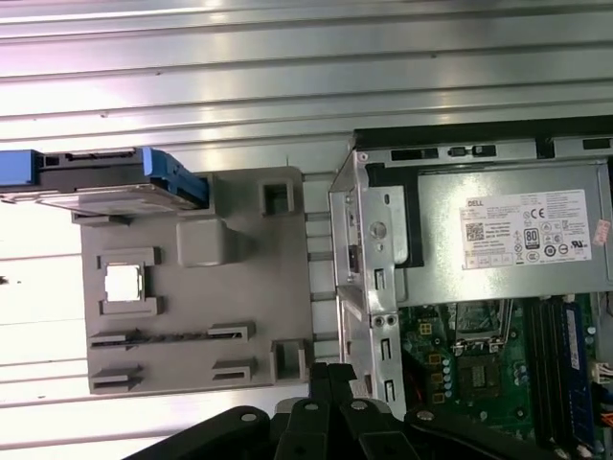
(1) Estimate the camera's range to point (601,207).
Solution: 22.4 centimeters.
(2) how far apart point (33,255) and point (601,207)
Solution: 47.3 centimeters.
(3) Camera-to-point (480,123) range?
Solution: 21.4 centimeters.
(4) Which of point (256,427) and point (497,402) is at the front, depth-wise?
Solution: Point (256,427).
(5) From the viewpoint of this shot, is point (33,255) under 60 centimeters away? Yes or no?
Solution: Yes.
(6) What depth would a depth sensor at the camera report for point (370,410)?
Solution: 10.9 centimeters.
